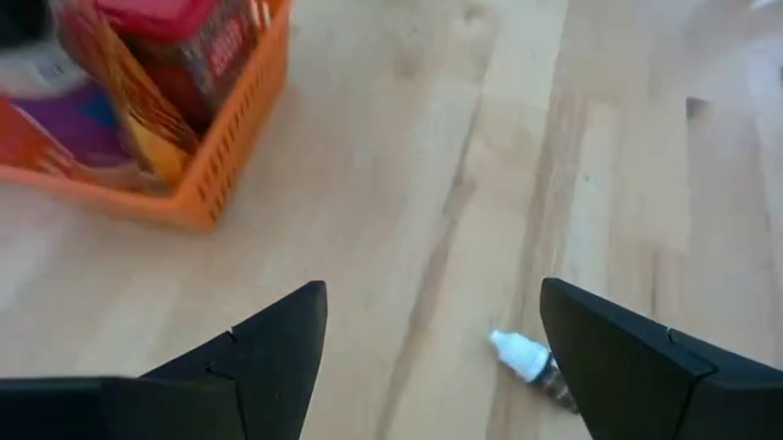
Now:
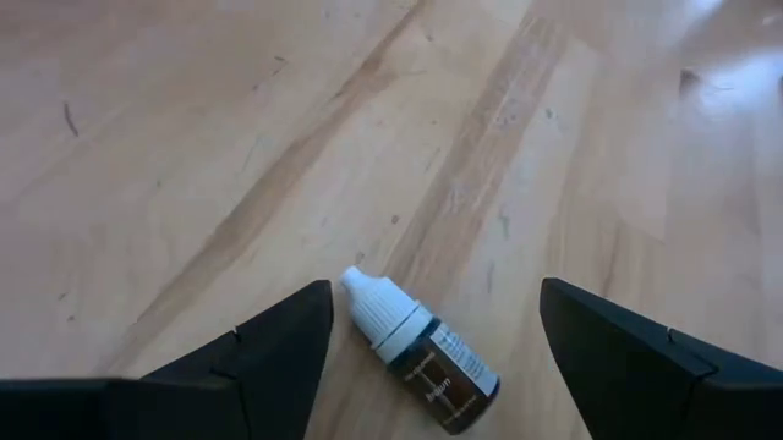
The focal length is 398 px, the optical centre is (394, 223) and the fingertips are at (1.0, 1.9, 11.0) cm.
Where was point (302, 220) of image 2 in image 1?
[453, 304]
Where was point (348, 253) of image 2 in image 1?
[485, 320]
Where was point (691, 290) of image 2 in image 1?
[713, 293]
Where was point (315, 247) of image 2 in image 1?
[466, 321]
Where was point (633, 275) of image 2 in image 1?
[670, 292]
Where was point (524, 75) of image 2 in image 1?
[561, 149]
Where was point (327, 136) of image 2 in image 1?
[448, 242]
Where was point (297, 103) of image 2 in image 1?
[424, 226]
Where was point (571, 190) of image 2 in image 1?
[614, 235]
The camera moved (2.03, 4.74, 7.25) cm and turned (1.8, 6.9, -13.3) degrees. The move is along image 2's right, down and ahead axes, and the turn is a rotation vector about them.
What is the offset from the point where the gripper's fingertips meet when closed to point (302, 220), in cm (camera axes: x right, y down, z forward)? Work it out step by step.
In image 1: (453, 304)
Lens distortion: small
Corrected for the turn = (453, 304) rotated by (-1.8, -6.9, 13.3) degrees = (384, 322)
Disparity in y = 322 - 220 = 102 px
Pixels from centre = 322 - 223 = 99 px
Depth = (focal length · move down - pixels from centre · move ahead) / disparity = (398 · 4.74 - 99 · 7.25) / 102 = (1886.52 - 717.75) / 102 = 1168.77 / 102 = 11.5 cm
Right of the camera = (x - centre x) · depth / focal length = (302 - 394) · 11.5 / 398 = -2.7 cm
Down from the camera = (y - centre y) · depth / focal length = (220 - 223) · 11.5 / 398 = -0.1 cm
From the fingertips = (right, down, depth) - fingertips = (-2.7, -0.1, 11.5) - (1.0, 1.9, 11.0) = (-3.7, -2.0, 0.5) cm
Between the fingers? maybe
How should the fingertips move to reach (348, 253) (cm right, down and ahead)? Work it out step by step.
In image 1: (485, 320)
Lens distortion: small
Corrected for the turn = (485, 320) rotated by (-1.8, -6.9, 13.3) degrees = (411, 344)
Disparity in y = 344 - 253 = 91 px
Pixels from centre = 344 - 223 = 121 px
Depth = (focal length · move down - pixels from centre · move ahead) / disparity = (398 · 4.74 - 121 · 7.25) / 91 = (1886.52 - 877.25) / 91 = 1009.27 / 91 = 11.1 cm
Right of the camera = (x - centre x) · depth / focal length = (348 - 394) · 11.1 / 398 = -1.3 cm
Down from the camera = (y - centre y) · depth / focal length = (253 - 223) · 11.1 / 398 = 0.8 cm
From the fingertips = (right, down, depth) - fingertips = (-1.3, 0.8, 11.1) - (1.0, 1.9, 11.0) = (-2.3, -1.1, 0.1) cm
Between the fingers? maybe
